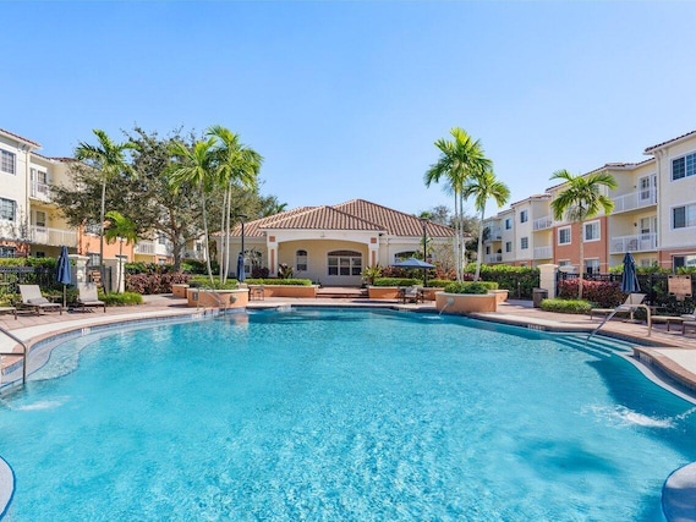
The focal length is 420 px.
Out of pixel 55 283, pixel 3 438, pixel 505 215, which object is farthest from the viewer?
pixel 505 215

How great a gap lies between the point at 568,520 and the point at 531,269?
882 inches

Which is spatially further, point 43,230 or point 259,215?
point 259,215

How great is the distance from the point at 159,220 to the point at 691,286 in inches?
1060

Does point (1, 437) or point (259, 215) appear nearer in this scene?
point (1, 437)

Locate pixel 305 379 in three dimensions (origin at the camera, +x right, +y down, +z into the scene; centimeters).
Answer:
(-84, 230, 822)

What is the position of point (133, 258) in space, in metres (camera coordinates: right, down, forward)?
(-20.36, -0.23, 39.58)

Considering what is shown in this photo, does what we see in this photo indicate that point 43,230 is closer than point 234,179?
No

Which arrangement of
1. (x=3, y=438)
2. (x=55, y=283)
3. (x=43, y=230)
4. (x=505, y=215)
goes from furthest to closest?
(x=505, y=215) > (x=43, y=230) > (x=55, y=283) > (x=3, y=438)

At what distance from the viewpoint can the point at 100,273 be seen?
20.2 metres

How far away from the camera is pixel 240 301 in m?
19.6

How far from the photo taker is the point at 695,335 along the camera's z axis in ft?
37.9

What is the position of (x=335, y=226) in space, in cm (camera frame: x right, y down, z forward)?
(-88, -236, 2927)

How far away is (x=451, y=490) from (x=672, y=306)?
48.7 ft

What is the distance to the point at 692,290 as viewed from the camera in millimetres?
14158

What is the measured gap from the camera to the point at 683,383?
7218 mm

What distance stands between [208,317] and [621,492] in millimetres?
15645

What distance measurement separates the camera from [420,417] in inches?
246

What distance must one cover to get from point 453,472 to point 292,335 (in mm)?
9203

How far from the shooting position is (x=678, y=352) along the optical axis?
910 centimetres

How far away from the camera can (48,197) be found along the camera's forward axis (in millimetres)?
29126

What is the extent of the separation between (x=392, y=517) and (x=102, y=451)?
11.3 ft

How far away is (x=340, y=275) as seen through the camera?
32500 mm
